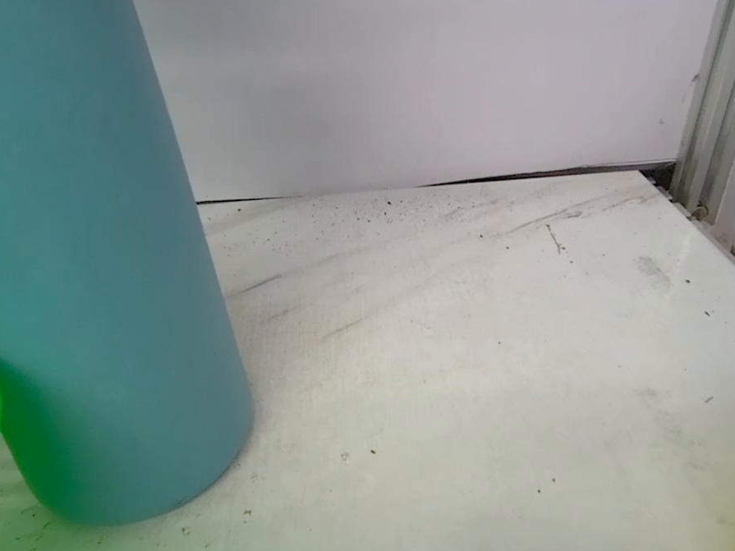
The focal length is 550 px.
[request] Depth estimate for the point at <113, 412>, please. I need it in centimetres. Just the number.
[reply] 19.7
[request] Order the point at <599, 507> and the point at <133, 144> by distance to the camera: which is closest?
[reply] point at <133, 144>
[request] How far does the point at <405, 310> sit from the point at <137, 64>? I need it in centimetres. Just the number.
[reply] 20.4
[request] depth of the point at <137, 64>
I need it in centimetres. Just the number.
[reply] 17.2
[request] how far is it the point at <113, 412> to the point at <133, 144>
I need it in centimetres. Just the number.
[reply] 8.9
